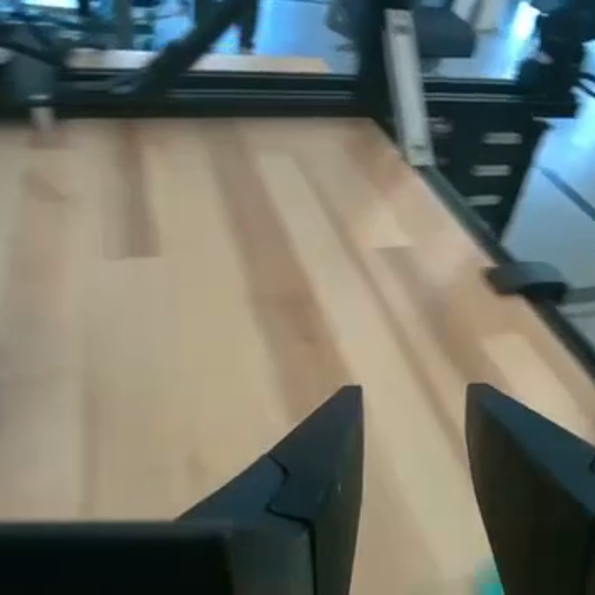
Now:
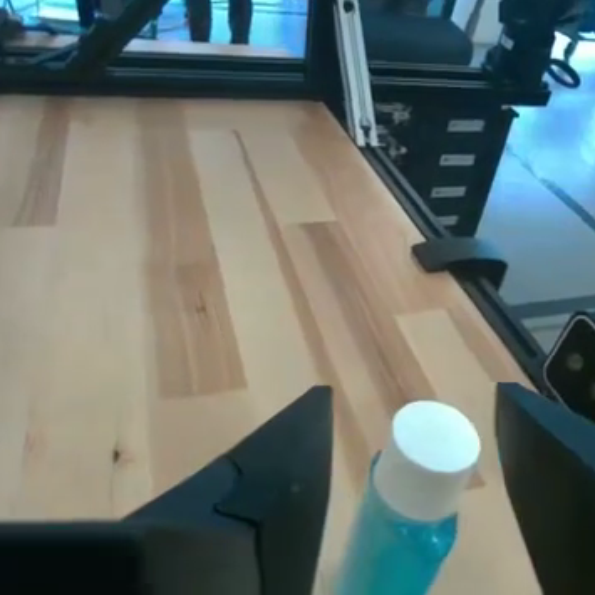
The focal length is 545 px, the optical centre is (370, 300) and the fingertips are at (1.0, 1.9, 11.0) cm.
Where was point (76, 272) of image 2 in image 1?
[191, 303]
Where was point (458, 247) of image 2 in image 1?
[527, 270]
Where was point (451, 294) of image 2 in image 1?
[526, 316]
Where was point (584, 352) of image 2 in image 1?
out of view
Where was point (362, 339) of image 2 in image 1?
[456, 364]
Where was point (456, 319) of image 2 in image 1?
[534, 341]
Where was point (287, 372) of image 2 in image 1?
[399, 399]
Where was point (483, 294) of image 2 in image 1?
[553, 315]
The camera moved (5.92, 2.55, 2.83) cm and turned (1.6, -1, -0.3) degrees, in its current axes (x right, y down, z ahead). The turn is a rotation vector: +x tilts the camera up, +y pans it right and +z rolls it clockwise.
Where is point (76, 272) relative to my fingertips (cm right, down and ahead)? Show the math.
Same point in image 1: (191, 303)
Lens distortion: small
With the camera's turn undone = (191, 303) rotated by (-1.6, 1, 0.3) degrees = (201, 317)
Shift in x = 201 - 76 = 125 px
Pixels from centre = 201 - 370 = -169 px
Depth = (focal length * move right - pixels from centre * move ahead) / shift = (545 * 5.92 - (-169) * 2.83) / 125 = (3226.4 - (-478.27)) / 125 = 3704.67 / 125 = 29.6 cm
Right of the camera ~ -16.1 cm
Down from the camera ~ -1.5 cm
From the fingertips = (right, down, depth) - fingertips = (-16.1, -1.5, 29.6) - (1.0, 1.9, 11.0) = (-17.1, -3.4, 18.6) cm
Would the fingertips close on that exact spot? no
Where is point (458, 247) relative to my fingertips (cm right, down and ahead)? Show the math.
Same point in image 1: (527, 270)
Lens distortion: small
With the camera's turn undone = (527, 270) rotated by (-1.6, 1, 0.3) degrees = (537, 286)
Shift in x = 537 - 458 = 79 px
Pixels from centre = 537 - 370 = 167 px
Depth = (focal length * move right - pixels from centre * move ahead) / shift = (545 * 5.92 - 167 * 2.83) / 79 = (3226.4 - 472.61) / 79 = 2753.79 / 79 = 34.9 cm
Right of the camera = (x - centre x) * depth / focal length = (458 - 370) * 34.9 / 545 = 5.6 cm
Down from the camera = (y - centre y) * depth / focal length = (247 - 300) * 34.9 / 545 = -3.4 cm
From the fingertips = (right, down, depth) - fingertips = (5.6, -3.4, 34.9) - (1.0, 1.9, 11.0) = (4.6, -5.3, 23.9) cm
Would the fingertips close on that exact spot? no
